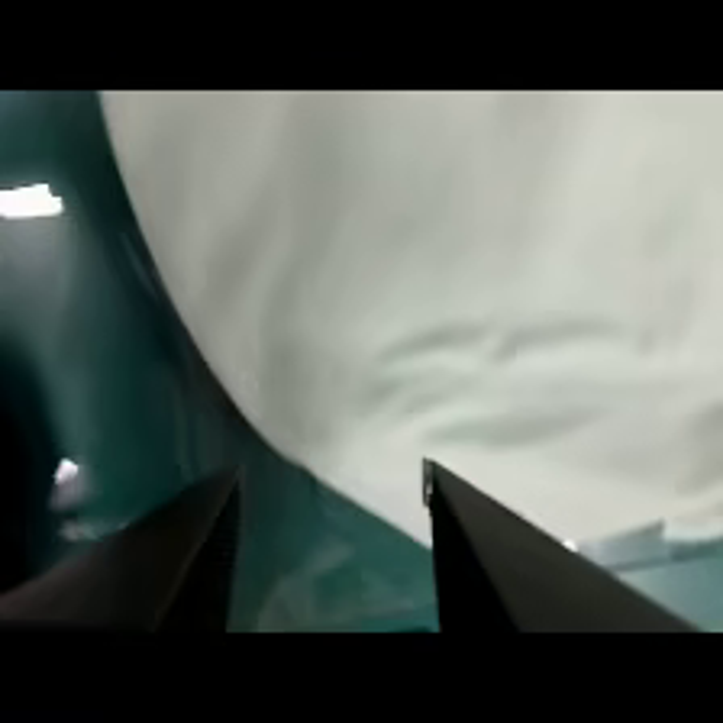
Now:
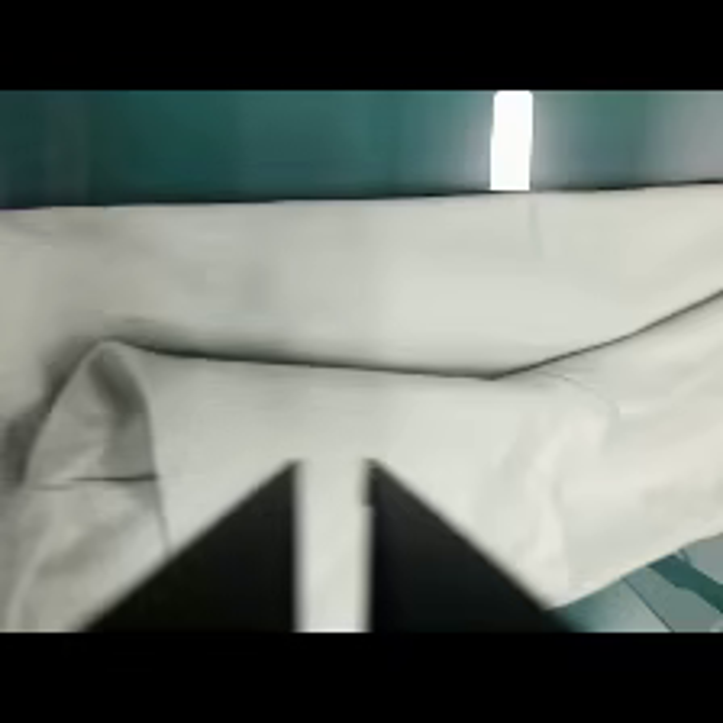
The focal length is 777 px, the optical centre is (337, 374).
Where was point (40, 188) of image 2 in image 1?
out of view
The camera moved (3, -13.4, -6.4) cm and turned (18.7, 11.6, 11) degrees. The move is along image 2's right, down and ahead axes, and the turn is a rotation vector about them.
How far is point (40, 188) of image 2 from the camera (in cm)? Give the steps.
In image 1: out of view, so can't triangulate
Depth ≈ 24.1 cm
